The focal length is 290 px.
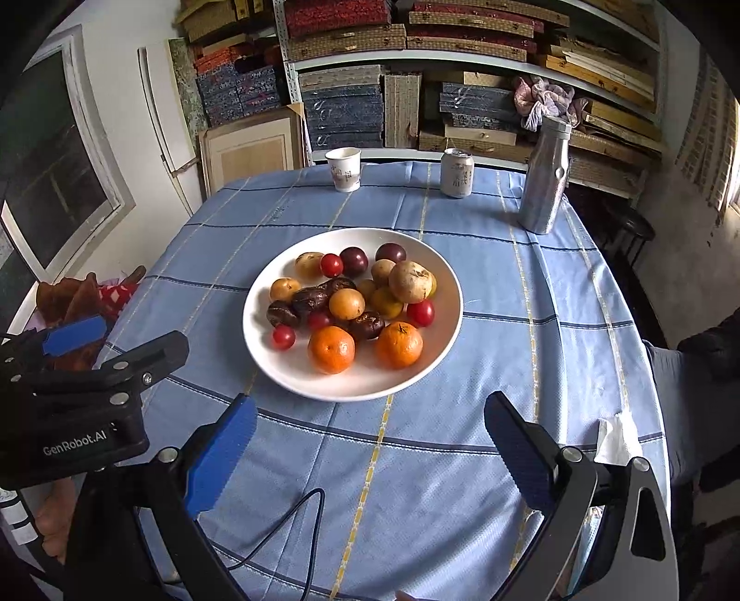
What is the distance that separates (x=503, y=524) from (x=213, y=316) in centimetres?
43.5

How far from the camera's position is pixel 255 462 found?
9.54 inches

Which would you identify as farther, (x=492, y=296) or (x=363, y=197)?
(x=363, y=197)

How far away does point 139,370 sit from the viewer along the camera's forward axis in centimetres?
8.4

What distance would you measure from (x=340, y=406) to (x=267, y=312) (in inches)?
5.23

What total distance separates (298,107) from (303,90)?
0.396 feet

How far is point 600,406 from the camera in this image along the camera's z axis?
0.774 feet

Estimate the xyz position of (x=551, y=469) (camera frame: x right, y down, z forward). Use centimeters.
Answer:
(5.3, 4.5, 6.2)

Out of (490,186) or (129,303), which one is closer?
(129,303)

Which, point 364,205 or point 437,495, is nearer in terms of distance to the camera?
point 437,495

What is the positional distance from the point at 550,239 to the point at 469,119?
97.9cm

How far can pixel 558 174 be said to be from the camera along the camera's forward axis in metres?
0.337

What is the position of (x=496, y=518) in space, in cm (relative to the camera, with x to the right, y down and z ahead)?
(11.2, 18.1, 18.9)

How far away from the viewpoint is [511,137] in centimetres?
103.5

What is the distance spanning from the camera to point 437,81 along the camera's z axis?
992 millimetres

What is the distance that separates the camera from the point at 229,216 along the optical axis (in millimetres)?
547

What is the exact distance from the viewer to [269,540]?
0.191 metres
